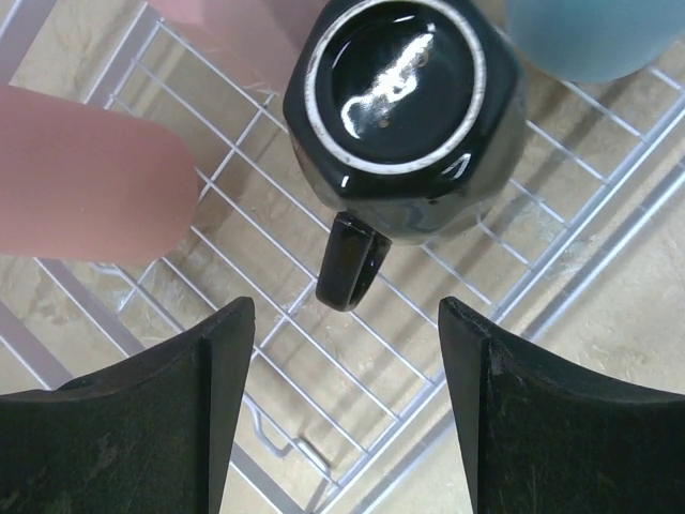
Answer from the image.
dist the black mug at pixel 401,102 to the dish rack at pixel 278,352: 21.2 cm
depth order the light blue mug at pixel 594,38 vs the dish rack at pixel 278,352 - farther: the dish rack
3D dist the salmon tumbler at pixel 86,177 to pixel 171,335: 15.6 cm
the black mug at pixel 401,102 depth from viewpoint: 11.2 cm
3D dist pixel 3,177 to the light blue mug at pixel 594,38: 23.0 cm
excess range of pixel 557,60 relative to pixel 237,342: 6.3 cm
